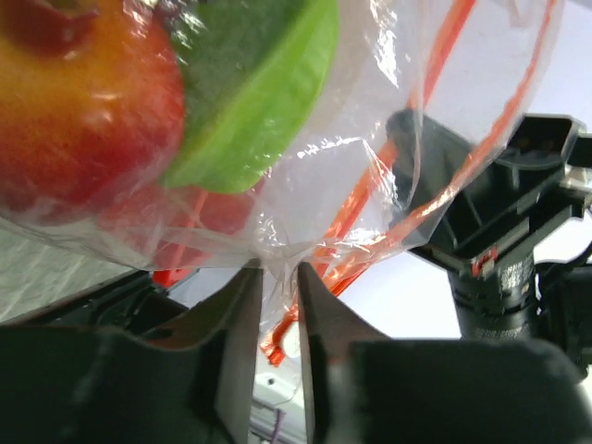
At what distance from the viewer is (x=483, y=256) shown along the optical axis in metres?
0.20

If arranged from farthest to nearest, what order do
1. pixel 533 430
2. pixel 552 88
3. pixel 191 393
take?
pixel 552 88, pixel 191 393, pixel 533 430

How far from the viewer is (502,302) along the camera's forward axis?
0.784 ft

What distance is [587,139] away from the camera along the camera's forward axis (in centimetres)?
24.6

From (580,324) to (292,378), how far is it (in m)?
0.31

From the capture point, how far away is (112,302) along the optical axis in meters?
0.38

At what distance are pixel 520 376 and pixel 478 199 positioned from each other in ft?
0.67

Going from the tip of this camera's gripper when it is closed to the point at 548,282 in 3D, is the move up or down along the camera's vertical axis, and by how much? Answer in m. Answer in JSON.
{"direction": "down", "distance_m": 0.023}

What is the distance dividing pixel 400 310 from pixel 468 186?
0.58m

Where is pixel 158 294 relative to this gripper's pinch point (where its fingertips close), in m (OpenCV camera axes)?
(-0.168, 0.072, 0.311)

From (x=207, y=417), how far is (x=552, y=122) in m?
0.30

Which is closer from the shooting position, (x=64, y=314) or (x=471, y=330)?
(x=471, y=330)

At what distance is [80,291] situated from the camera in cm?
31.6

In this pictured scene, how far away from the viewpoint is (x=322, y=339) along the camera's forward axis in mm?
71

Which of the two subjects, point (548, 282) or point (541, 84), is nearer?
point (548, 282)

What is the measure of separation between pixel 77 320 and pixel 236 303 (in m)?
0.30

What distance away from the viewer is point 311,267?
0.435 feet

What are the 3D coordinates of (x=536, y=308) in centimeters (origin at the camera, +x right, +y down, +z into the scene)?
(17.1, 5.9, 25.3)

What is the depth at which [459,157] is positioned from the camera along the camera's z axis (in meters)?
0.20

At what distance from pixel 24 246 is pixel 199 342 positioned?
22.0 centimetres

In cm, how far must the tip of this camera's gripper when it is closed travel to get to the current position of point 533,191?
16.4

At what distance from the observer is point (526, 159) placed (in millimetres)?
223

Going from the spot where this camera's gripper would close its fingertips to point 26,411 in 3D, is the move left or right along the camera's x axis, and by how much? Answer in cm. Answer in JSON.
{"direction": "left", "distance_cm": 1.6}

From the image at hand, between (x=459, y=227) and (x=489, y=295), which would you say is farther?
(x=489, y=295)

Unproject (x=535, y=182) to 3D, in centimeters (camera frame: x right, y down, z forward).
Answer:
(14.5, -2.5, 21.6)

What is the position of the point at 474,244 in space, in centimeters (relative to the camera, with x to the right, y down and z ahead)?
(9.9, 1.1, 19.9)

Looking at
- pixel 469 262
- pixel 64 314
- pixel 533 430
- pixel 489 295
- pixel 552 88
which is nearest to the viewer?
pixel 533 430
